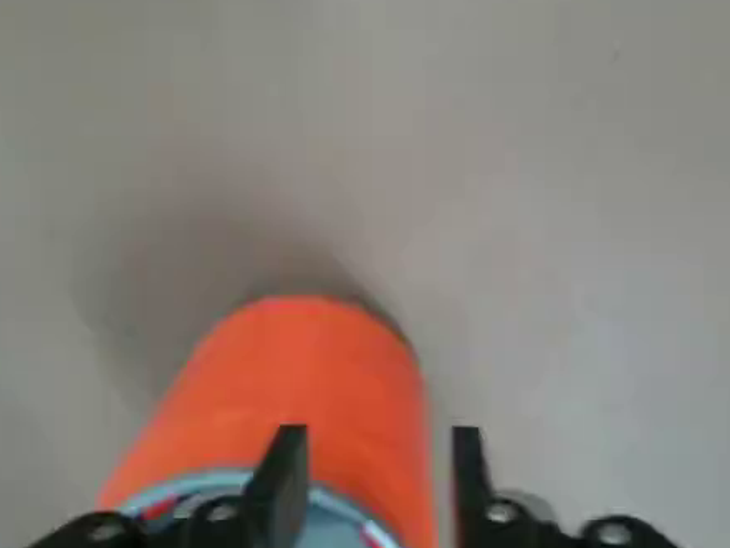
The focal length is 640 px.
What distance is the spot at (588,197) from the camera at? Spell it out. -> forty-one centimetres
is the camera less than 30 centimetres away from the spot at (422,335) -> no
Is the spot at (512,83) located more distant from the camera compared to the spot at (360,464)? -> yes
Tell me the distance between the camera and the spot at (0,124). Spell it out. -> forty-one centimetres
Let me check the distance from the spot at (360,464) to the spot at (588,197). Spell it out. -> twenty-six centimetres
